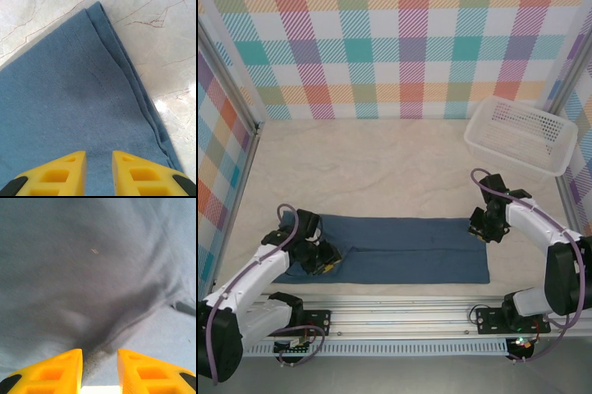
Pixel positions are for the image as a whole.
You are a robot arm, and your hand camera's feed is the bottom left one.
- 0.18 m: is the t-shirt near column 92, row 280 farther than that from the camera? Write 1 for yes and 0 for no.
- 0
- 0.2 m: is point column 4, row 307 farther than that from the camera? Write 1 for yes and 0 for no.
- 0
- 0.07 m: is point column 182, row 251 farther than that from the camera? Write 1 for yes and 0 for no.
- 1
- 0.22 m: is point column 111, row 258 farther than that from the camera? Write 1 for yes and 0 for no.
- 0
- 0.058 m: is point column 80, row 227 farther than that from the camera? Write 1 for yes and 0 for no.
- 1
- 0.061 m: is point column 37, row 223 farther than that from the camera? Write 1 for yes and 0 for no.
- 1
